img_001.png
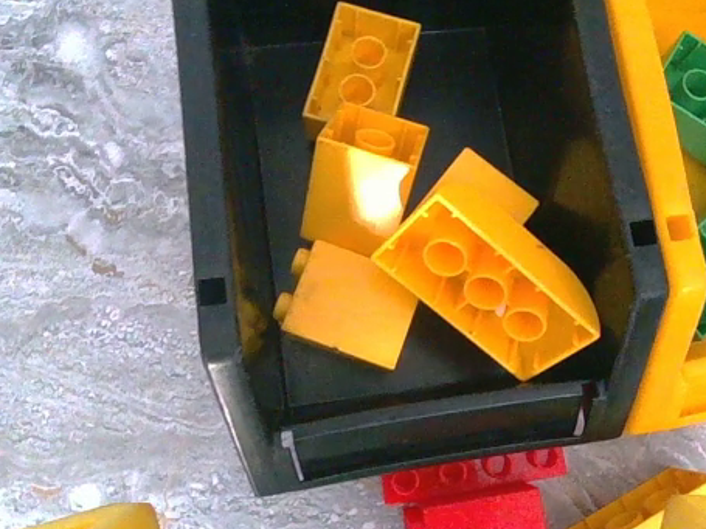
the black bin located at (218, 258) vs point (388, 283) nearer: The black bin located at (218, 258)
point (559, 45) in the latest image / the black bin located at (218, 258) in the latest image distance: 4.7 inches
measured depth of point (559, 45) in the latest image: 7.2 inches
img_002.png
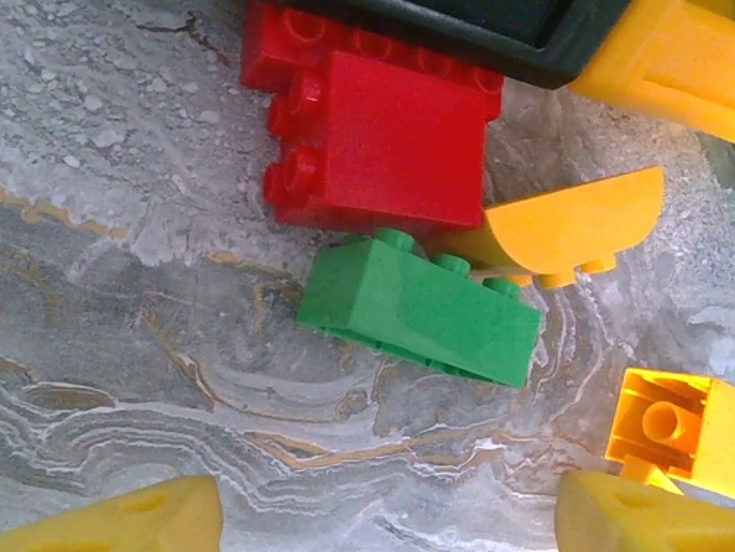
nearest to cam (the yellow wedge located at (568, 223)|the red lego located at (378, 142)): The red lego
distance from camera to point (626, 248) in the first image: 6.1 inches
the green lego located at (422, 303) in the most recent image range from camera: 4.8 inches
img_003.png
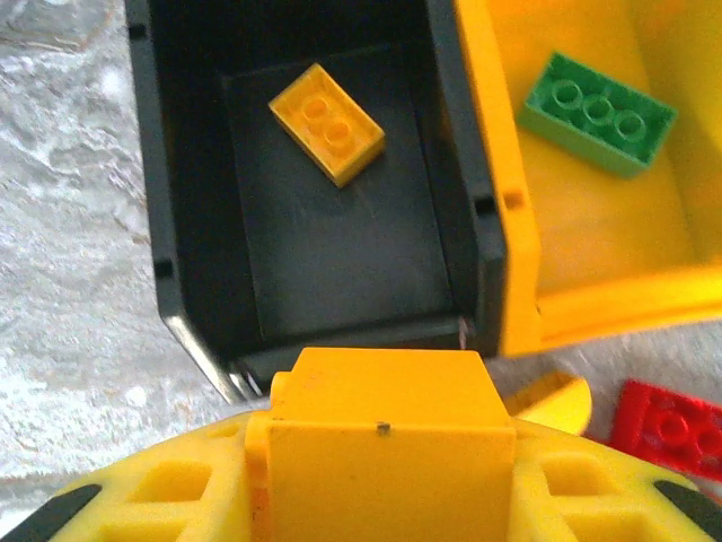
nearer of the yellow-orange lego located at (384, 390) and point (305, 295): The yellow-orange lego located at (384, 390)
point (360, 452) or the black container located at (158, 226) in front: Point (360, 452)
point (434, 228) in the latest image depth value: 8.9 inches
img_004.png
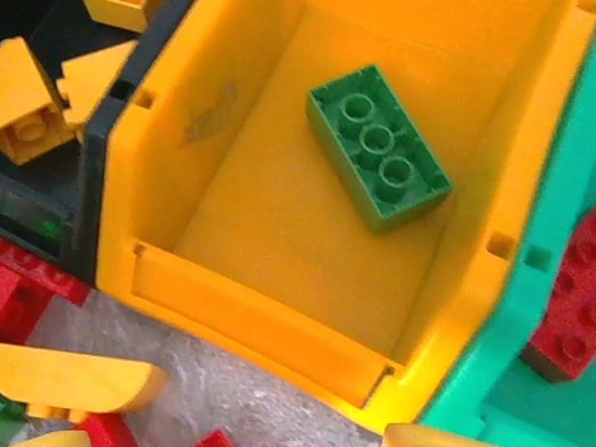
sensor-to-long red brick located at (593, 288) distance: 8.7 inches
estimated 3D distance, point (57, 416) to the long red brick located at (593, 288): 7.8 inches
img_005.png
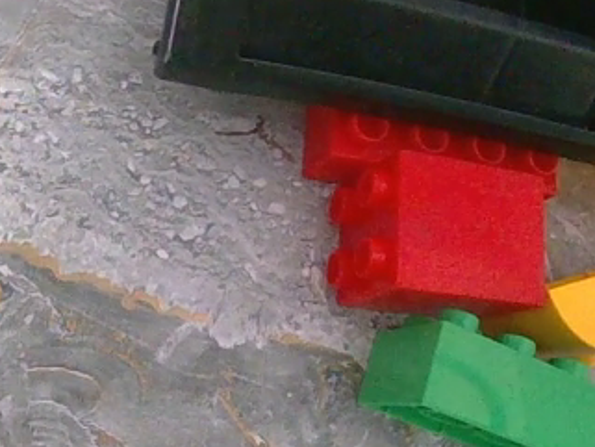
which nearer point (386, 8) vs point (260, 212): Point (386, 8)
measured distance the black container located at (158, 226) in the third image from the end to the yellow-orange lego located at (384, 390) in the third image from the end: 4.6 inches
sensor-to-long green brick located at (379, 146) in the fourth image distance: 9.7 inches
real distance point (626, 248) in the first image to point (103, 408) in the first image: 7.2 inches
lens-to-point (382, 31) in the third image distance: 8.9 inches
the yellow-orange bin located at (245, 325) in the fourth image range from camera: 7.8 inches
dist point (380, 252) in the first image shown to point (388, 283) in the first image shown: 0.9 inches
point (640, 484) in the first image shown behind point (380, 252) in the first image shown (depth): 1.5 inches
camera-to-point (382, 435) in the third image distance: 2.6 inches
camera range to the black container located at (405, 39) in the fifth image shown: 6.3 inches
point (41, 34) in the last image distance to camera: 6.8 inches
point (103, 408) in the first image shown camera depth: 8.7 inches
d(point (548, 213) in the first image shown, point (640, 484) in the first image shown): 4.3 inches
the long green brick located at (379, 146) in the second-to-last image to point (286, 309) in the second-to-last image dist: 3.5 inches
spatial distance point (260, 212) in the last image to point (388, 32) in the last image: 2.1 inches
